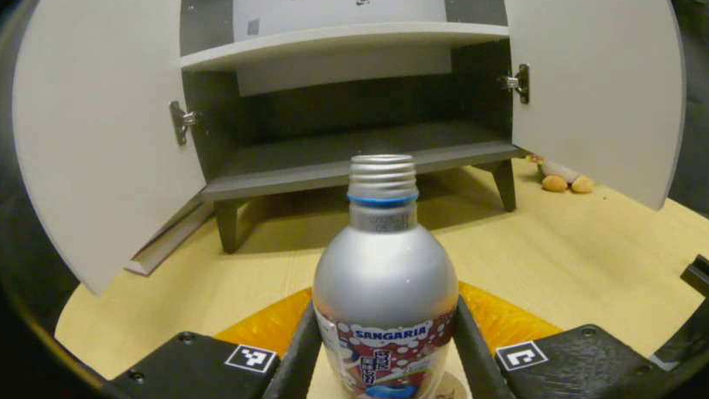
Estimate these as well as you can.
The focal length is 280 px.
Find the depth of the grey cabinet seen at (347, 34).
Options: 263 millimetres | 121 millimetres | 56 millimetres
263 millimetres
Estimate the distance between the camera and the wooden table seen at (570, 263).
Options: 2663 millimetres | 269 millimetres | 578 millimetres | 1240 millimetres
269 millimetres
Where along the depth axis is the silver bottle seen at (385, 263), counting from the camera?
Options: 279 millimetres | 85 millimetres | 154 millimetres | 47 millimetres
85 millimetres
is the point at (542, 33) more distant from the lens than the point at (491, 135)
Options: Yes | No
No
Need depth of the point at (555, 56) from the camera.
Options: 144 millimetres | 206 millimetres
206 millimetres
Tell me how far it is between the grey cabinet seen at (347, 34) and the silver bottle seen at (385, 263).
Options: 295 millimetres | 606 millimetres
295 millimetres
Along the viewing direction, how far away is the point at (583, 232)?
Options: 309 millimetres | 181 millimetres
309 millimetres
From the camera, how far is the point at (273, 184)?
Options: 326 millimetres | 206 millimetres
326 millimetres
